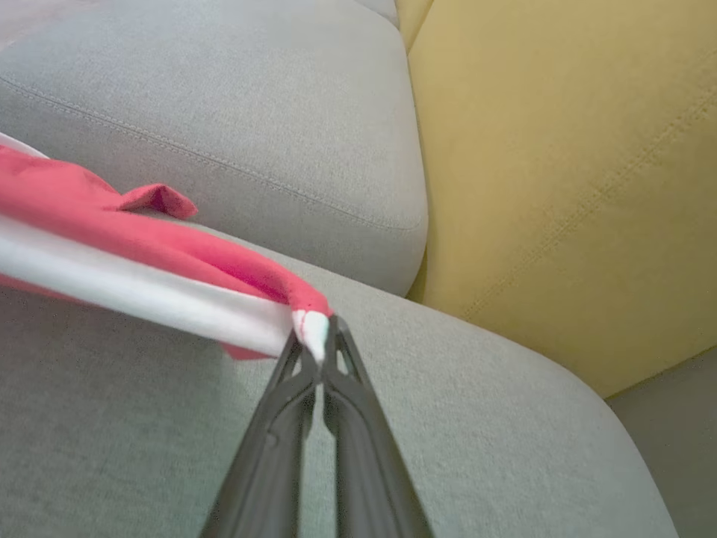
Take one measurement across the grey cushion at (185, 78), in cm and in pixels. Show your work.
True span: about 50.0 cm
Edges: (47, 28), (420, 164)
Span in the image = sqrt((420 - 47)^2 + (164 - 28)^2) = 397 px
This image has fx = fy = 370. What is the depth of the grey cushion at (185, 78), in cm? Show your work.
Distance = focal length * true span / span in the image = 370 * 50.0 / 397 = 46.6 cm
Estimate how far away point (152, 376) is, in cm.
17.6
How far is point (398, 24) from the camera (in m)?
1.305
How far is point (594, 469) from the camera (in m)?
0.260
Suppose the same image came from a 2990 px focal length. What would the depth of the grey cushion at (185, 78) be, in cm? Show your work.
Distance = focal length * true span / span in the image = 2990 * 50.0 / 397 = 376.6 cm
